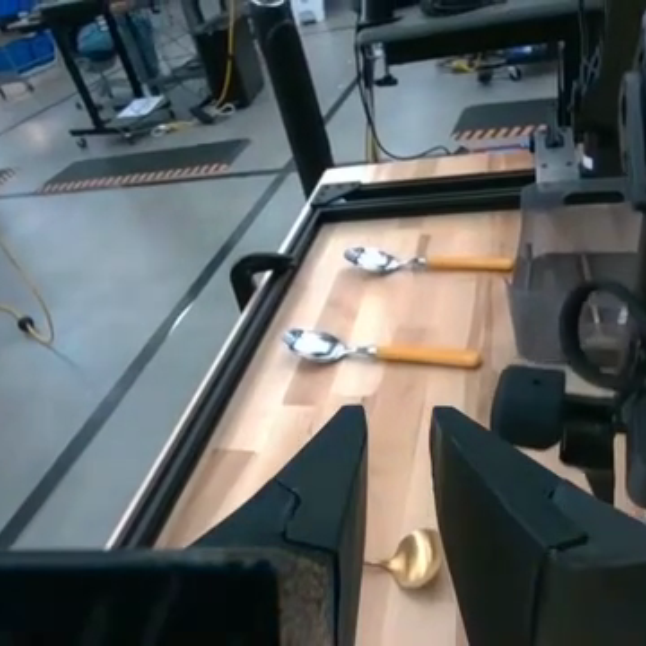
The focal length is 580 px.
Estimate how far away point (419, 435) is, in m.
0.47
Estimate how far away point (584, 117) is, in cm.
62.9
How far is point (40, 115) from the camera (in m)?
5.10
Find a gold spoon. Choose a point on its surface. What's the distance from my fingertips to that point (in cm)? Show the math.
Where the fingertips would meet: pixel (399, 429), depth ≈ 11.0 cm
Gold spoon: pixel (415, 562), depth ≈ 37.1 cm
Forward = object depth - fingertip depth = 37.1 - 11.0 = 26.1 cm
Right of the fingertips ≈ 3.4 cm
Down from the fingertips ≈ 13.1 cm
Distance = sqrt(forward^2 + right^2 + down^2) = sqrt(26.1^2 + 3.4^2 + 13.1^2) = 29.4 cm
